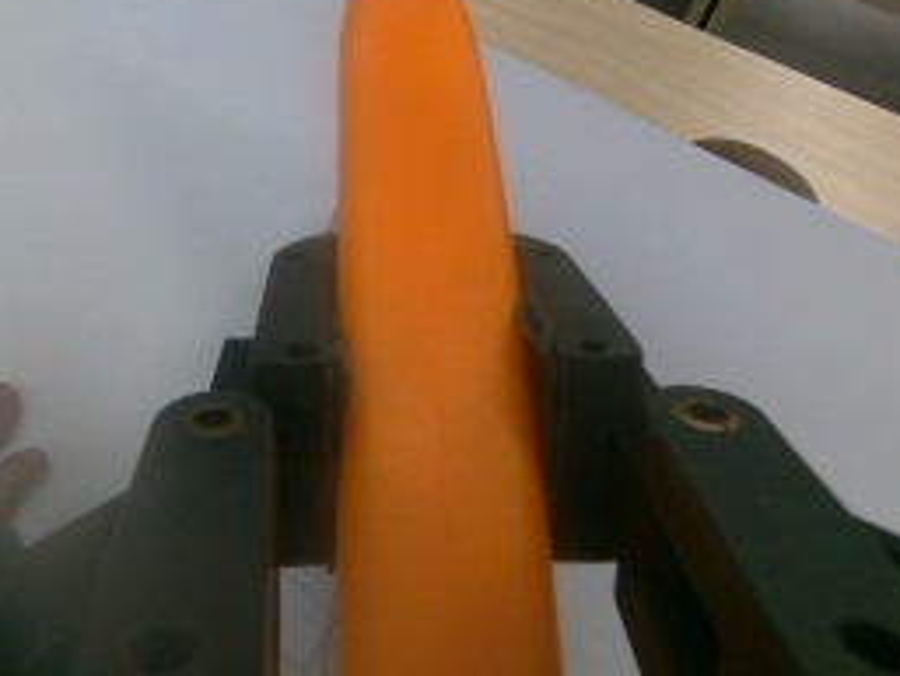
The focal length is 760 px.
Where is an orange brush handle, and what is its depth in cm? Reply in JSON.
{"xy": [442, 509], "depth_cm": 7.5}
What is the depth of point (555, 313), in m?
0.084
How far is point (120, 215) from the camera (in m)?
0.192
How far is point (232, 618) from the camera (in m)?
0.049
